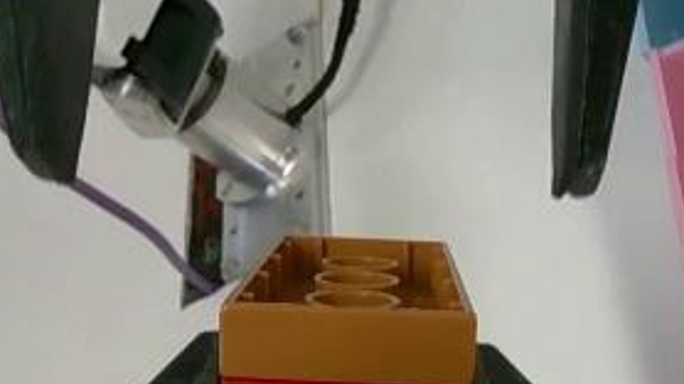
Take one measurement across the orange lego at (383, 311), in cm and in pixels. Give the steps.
True size ≈ 3.0 cm
Edge pixels: (228, 305), (474, 316)
Apparent size = √((474 − 228)² + (316 − 305)²) = 246 px
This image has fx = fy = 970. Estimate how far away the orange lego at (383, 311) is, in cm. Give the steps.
Depth = focal length × true size ÷ apparent size = 970 × 3.0 ÷ 246 = 11.8 cm
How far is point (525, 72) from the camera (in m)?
0.57
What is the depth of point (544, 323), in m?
0.48
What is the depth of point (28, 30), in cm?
13.4
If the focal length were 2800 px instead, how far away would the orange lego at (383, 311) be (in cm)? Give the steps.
Depth = focal length × true size ÷ apparent size = 2800 × 3.0 ÷ 246 = 34.1 cm
